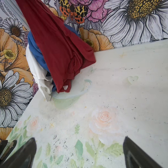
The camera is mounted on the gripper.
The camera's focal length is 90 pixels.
**Question:** wrist cam: the blue cloth near (34, 48) above or below the jaws' center line, how far
Use centimetres.
**Answer:** up by 5.1

**Question:** L/R offset to the blue cloth near (34, 48) from the tips? Use centimetres.
**Answer:** left by 18.3

**Question:** With 76 centimetres more along my pointing direction, would I still be short of the blue cloth near (34, 48)? Answer yes or no.
**Answer:** no

